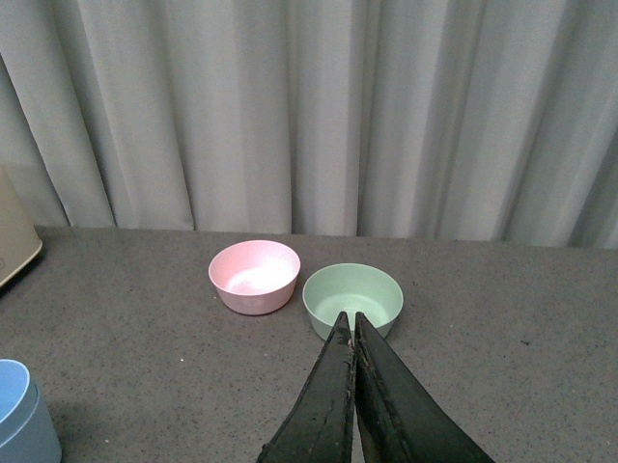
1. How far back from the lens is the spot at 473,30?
52.8cm
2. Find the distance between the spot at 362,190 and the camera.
65.5cm
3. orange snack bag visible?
No
